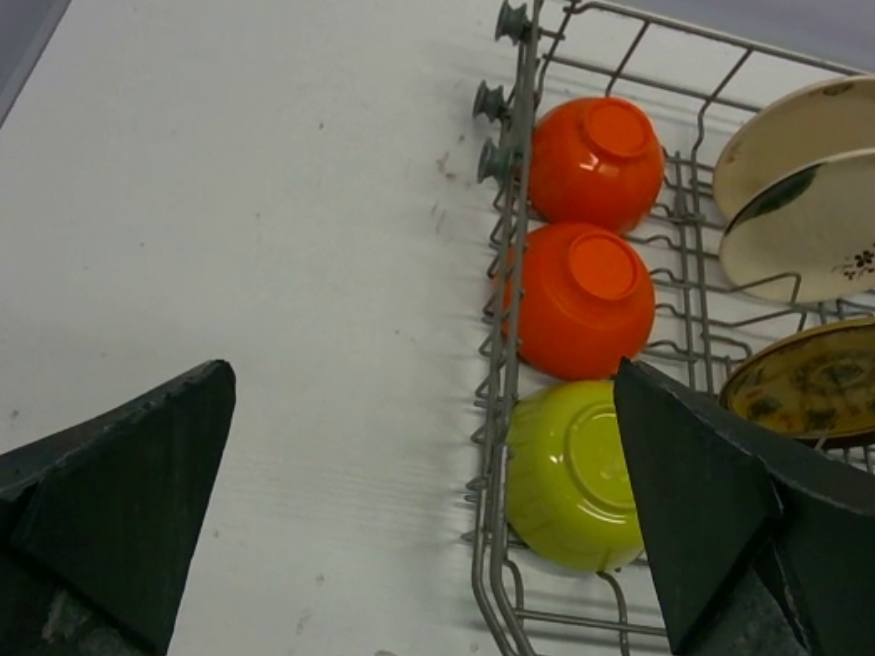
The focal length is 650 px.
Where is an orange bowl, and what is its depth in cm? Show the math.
Pixel: (589, 293)
Edges: (521, 301), (653, 301)
Apparent size = 653 - 521 = 132 px
True size: about 8.5 cm
Distance from the camera = focal length * true size / apparent size = 650 * 8.5 / 132 = 41.9 cm
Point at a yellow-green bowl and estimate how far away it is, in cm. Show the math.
Pixel: (571, 509)
Edges: (547, 389), (583, 570)
Apparent size = sqrt((583 - 547)^2 + (570 - 389)^2) = 185 px
True size: about 10.2 cm
Distance from the camera = focal length * true size / apparent size = 650 * 10.2 / 185 = 35.8 cm
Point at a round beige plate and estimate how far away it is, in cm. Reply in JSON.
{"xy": [854, 218], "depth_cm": 45.0}
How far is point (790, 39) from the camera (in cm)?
66.7
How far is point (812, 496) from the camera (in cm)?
7.5
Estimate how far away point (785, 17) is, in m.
0.649
